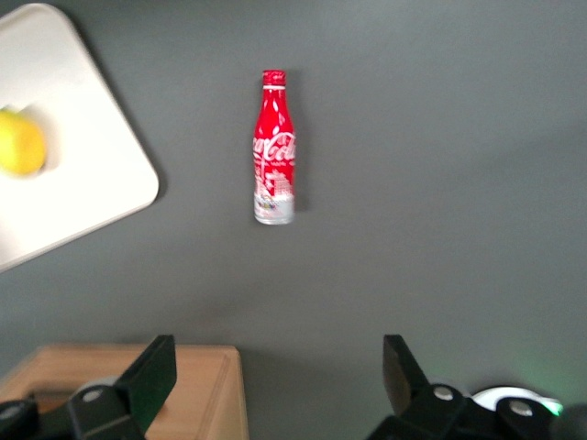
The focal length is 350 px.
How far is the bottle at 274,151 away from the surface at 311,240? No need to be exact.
Straight line: 15 cm.
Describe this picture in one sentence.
A red and white Coca-Cola bottle lies on a grey surface near a pale tray holding a yellow object, with a brown wooden-looking box and black gripper fingers at the bottom edge.
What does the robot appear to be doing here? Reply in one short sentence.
It seems to be getting ready to pick up an object from the table.
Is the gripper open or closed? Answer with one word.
Open
